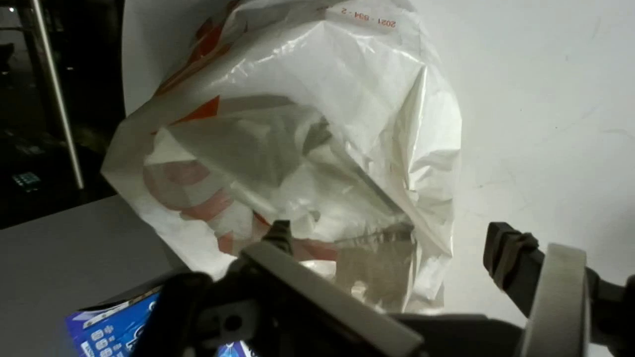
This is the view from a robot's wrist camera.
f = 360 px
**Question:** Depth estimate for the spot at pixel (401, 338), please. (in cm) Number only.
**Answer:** 7

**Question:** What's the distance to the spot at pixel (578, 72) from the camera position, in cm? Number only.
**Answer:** 24

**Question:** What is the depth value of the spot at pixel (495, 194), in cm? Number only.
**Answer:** 30

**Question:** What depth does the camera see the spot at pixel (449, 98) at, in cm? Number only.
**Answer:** 28

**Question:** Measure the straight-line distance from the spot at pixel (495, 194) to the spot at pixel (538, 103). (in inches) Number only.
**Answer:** 3

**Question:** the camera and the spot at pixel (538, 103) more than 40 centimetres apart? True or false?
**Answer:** False.

